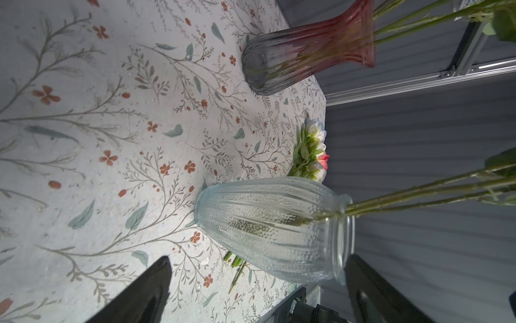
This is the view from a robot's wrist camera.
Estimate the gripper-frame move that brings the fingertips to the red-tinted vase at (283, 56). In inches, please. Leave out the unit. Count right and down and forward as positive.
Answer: (+1.9, -3.9, +11.4)
